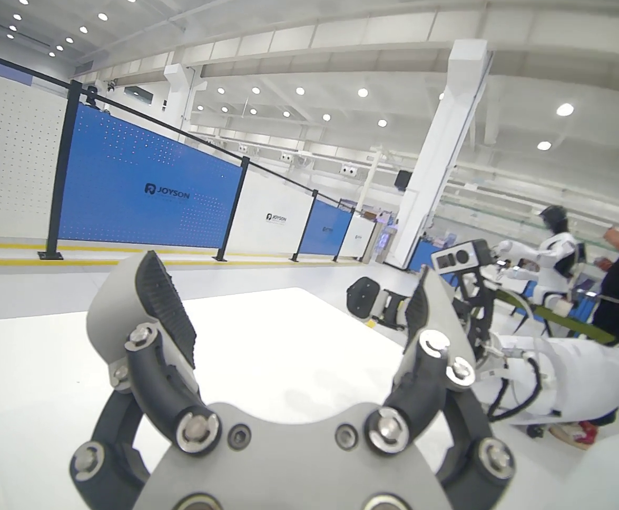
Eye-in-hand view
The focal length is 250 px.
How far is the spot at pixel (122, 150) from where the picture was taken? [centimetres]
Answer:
Roughly 181.0 centimetres.
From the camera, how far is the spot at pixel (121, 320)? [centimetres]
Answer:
9.7 centimetres or so.
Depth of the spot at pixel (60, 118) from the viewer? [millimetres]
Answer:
Close to 1481 millimetres.
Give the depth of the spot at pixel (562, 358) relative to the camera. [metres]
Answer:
Roughly 0.351 metres.
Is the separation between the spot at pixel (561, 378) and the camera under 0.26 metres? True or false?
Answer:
False.
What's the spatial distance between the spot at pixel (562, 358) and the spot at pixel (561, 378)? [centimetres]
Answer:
2.9 centimetres or so.
